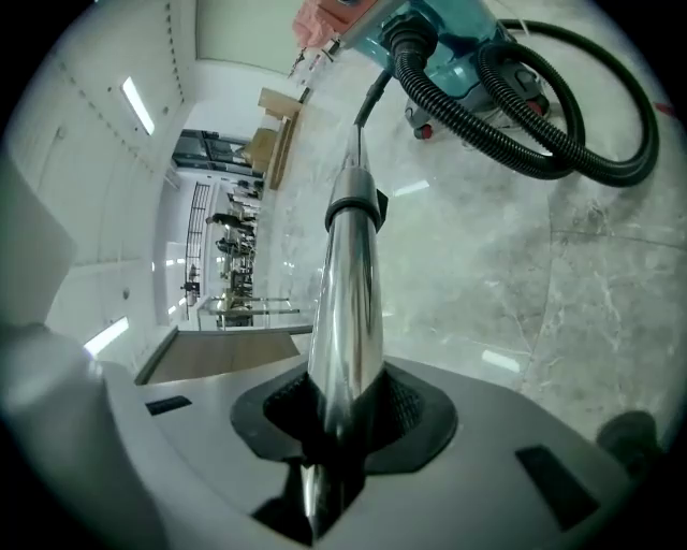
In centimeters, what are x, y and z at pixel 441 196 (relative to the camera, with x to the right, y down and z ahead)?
(23.5, -19.0, 33.6)

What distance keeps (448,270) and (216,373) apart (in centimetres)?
72.5

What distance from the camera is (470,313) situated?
0.28 meters

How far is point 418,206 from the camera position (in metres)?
0.40

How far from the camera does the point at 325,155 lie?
3.306 ft

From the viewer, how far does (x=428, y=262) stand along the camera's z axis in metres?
0.37

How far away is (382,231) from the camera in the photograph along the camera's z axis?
51.4cm

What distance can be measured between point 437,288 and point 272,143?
4816 mm

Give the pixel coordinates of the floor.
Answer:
[602, 323]

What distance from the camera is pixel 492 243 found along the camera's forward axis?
244mm

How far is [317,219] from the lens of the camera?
3.351 ft

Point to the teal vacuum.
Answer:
(451, 26)

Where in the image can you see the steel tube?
(349, 291)

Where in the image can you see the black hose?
[516,156]

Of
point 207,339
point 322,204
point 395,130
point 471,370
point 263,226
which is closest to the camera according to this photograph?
point 471,370

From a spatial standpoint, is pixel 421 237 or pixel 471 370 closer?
pixel 471 370

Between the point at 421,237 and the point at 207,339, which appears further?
the point at 207,339

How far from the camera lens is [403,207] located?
44.3 cm

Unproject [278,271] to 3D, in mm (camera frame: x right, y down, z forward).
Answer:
(-881, -51, 2099)

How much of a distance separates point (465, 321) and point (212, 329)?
1.38 metres

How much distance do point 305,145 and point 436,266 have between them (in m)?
2.06
